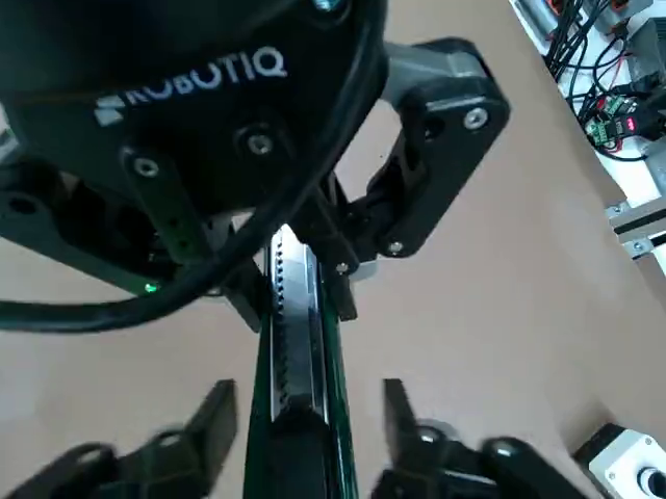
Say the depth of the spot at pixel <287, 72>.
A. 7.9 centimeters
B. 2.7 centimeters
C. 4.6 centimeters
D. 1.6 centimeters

A

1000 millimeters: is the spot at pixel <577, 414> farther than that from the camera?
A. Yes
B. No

B

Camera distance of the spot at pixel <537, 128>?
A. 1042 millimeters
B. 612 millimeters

B

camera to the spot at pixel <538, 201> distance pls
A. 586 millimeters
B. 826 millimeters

A

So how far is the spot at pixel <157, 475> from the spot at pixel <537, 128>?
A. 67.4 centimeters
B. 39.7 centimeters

A

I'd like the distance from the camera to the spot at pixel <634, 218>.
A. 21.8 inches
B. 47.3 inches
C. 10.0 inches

A

